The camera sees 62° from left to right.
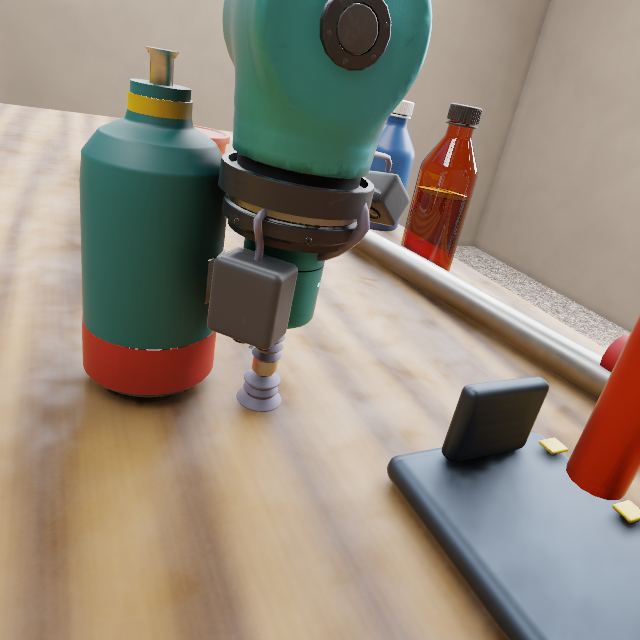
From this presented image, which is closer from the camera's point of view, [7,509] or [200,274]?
[7,509]

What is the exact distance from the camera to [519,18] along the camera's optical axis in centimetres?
305.4

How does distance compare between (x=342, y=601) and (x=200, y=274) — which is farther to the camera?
(x=200, y=274)

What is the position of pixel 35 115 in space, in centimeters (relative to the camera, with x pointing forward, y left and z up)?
(95.1, 51.3, 36.9)

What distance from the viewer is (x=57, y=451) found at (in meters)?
0.230

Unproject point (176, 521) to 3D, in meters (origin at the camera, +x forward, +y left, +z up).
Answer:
(0.208, 0.057, -0.080)

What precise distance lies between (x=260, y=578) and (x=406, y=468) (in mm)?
82

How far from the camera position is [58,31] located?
2.204m

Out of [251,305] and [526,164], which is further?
[526,164]

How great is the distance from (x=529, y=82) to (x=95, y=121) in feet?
9.910

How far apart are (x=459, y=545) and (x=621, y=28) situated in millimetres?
3319

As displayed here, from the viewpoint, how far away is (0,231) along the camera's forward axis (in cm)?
44.1

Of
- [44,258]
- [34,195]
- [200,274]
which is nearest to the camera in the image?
[200,274]

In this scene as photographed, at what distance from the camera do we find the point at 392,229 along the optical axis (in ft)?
2.151

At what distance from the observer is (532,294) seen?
9.856 feet

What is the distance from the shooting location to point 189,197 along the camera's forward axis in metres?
0.228

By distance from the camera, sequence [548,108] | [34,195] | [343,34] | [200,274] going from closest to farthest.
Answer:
1. [343,34]
2. [200,274]
3. [34,195]
4. [548,108]

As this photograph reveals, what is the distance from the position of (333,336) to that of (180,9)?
2.495m

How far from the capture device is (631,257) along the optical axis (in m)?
2.708

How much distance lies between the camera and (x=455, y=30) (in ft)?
9.602

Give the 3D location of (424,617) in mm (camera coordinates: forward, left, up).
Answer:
(190, -38, -107)

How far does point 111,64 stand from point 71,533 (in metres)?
2.596

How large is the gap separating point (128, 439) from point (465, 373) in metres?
0.222
